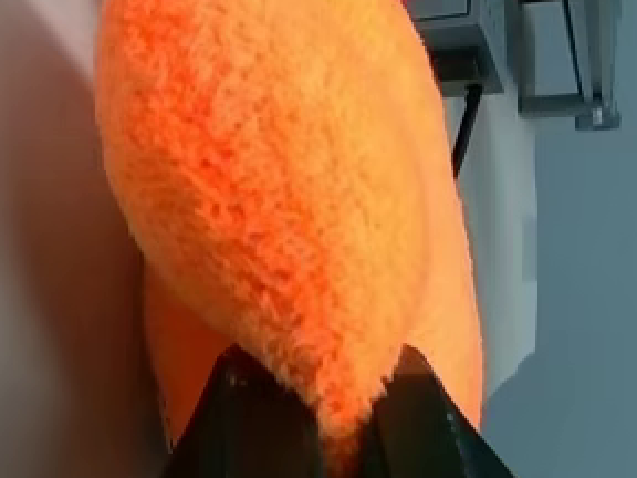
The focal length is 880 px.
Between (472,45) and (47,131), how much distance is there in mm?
172

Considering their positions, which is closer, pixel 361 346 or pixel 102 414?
pixel 361 346

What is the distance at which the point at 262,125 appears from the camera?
7.2 centimetres

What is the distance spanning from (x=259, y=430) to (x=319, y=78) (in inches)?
1.17

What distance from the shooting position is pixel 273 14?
75 millimetres

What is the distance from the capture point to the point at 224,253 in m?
0.07

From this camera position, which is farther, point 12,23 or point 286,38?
point 12,23

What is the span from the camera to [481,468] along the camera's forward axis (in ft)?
0.23

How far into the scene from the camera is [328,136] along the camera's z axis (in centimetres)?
7.3

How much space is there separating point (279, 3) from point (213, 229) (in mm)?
21

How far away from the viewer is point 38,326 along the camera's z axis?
0.337 ft

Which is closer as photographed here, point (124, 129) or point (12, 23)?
point (124, 129)

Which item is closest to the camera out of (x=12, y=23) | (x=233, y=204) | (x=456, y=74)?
(x=233, y=204)

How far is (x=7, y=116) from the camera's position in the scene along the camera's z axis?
99mm

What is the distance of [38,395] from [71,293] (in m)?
0.01

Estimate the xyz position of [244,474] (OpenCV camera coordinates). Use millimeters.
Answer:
(-6, 18, 66)

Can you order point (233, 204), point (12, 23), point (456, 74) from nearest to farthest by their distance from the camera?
1. point (233, 204)
2. point (12, 23)
3. point (456, 74)

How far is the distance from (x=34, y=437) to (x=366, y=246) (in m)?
0.05

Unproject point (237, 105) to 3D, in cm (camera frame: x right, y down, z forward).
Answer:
(-0.7, -1.1, 7.2)

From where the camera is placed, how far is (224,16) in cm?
7.3

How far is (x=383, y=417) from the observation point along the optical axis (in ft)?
0.24

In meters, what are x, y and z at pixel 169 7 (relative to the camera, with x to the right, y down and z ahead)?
(-0.013, -0.019, 0.074)
